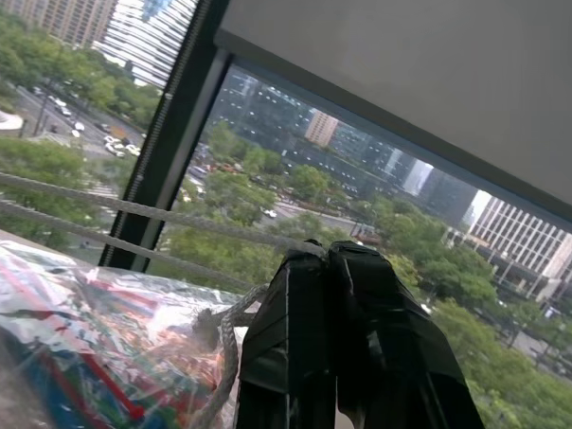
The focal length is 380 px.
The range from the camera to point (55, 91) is ninety-five centimetres.
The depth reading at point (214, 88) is seventy-five centimetres.
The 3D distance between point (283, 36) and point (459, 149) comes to thirty-nine centimetres.
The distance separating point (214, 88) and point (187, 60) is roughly nine centimetres.
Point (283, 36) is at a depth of sixty-seven centimetres.
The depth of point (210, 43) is sixty-six centimetres.
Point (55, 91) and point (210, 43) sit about fifty-four centimetres from each other.
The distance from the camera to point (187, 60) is sixty-six centimetres.
